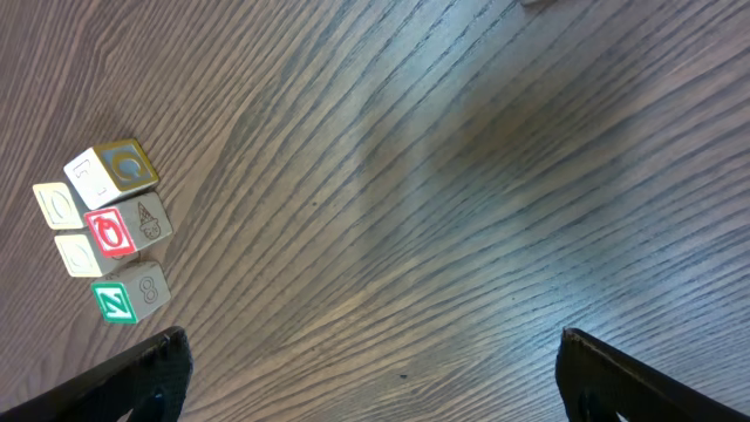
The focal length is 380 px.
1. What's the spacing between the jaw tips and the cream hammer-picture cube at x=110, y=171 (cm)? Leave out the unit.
19.7
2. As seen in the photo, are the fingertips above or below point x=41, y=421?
above
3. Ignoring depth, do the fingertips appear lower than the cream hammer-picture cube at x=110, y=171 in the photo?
yes
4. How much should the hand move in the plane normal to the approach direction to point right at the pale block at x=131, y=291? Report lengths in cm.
left: 15.9; down: 8.2
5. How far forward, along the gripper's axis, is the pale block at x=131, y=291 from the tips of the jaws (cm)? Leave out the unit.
13.2
